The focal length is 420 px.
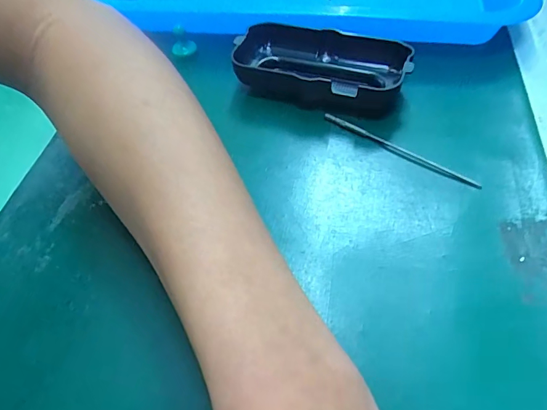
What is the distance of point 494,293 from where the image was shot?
0.608 feet

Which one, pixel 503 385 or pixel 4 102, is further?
pixel 4 102

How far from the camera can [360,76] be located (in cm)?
28.1

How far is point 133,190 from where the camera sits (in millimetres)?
180

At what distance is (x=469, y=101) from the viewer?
0.263 meters

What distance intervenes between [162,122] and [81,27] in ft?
0.260

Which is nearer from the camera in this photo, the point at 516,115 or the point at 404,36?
the point at 516,115

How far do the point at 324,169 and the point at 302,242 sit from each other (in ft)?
0.169

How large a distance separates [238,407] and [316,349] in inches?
1.27

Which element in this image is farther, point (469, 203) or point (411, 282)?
point (469, 203)

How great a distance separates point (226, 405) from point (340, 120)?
0.181m

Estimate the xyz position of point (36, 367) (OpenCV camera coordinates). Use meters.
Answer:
(-0.102, 0.070, 0.181)

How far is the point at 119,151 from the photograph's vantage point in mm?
185

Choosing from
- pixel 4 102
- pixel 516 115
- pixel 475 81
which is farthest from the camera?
pixel 4 102

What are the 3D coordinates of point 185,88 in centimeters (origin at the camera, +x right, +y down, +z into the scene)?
(-4.6, -6.1, 22.1)

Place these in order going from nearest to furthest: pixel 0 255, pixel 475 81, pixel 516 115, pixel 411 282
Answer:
pixel 411 282 → pixel 0 255 → pixel 516 115 → pixel 475 81

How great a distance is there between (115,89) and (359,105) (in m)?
0.141

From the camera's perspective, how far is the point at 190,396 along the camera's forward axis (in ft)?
0.545

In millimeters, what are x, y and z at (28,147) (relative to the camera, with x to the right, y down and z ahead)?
(-939, -220, 1603)

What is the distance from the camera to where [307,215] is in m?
0.219

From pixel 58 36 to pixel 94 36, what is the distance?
0.017 meters

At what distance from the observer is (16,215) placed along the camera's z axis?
230mm

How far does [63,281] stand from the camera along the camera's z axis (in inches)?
8.10
